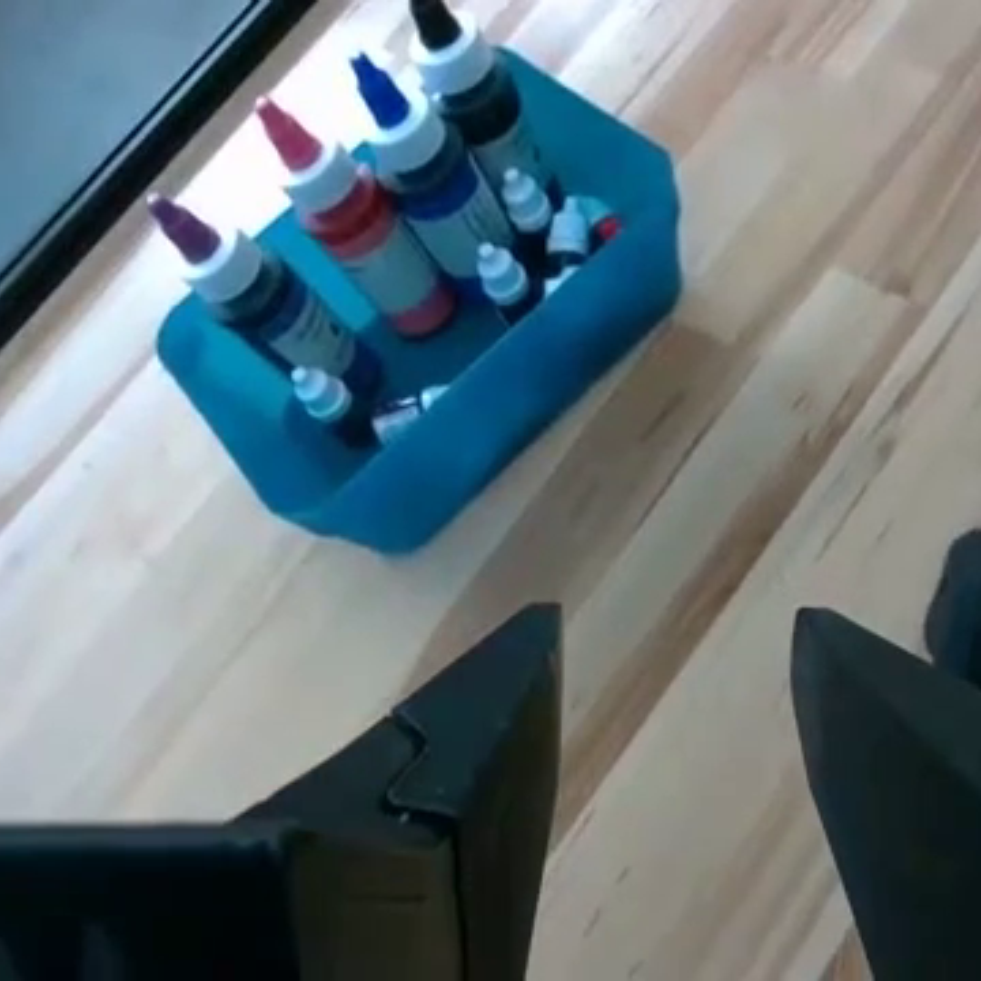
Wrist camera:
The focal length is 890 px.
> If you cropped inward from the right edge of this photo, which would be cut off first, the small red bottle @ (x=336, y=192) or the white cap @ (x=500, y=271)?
the white cap
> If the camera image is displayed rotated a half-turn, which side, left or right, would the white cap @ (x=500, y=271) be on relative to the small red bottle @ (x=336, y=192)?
left
